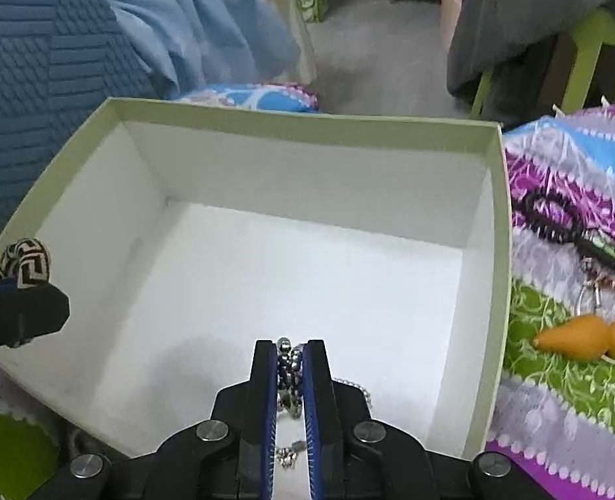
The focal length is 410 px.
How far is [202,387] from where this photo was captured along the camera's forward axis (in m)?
0.234

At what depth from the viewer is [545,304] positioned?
22.4 centimetres

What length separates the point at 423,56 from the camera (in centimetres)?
112.1

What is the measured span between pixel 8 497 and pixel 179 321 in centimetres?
16.2

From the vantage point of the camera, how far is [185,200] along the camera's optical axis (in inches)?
12.50

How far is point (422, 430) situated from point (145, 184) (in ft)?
0.849

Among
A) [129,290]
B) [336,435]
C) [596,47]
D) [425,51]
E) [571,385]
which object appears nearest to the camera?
[336,435]

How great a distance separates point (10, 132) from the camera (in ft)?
0.749

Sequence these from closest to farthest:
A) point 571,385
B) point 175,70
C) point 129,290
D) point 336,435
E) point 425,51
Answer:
point 336,435 < point 571,385 < point 129,290 < point 175,70 < point 425,51

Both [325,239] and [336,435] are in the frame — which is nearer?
[336,435]

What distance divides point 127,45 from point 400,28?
3.905ft

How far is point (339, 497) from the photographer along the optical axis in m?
0.067

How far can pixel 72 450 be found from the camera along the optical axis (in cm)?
16.6

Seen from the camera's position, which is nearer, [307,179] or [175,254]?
[307,179]

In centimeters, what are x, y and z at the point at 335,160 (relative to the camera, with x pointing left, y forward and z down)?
(-1.5, 21.7, -4.9)

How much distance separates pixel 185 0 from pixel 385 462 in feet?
1.662

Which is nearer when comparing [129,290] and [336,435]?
[336,435]

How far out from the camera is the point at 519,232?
0.846ft

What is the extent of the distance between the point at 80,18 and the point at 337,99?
0.850 m

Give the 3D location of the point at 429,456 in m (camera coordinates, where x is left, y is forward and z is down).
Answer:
(-0.027, 0.076, 0.044)

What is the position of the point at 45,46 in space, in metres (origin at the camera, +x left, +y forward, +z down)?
(0.201, 0.236, -0.159)

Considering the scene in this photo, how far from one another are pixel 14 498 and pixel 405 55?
132.1 centimetres

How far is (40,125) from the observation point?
0.252 metres
